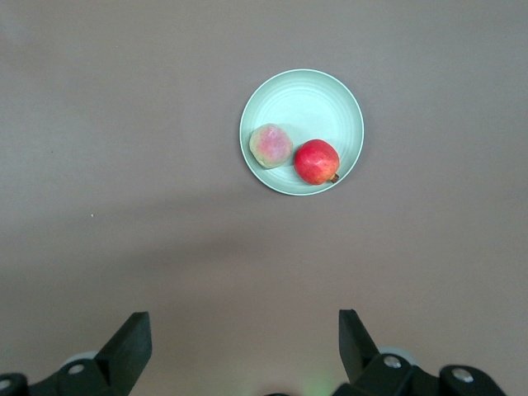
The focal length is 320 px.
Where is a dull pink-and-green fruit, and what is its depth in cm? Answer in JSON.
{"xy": [270, 143], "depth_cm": 53.6}
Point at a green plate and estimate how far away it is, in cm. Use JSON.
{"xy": [307, 102], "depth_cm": 58.7}
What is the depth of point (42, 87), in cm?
58.2
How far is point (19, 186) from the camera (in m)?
0.614
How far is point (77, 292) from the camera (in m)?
0.654
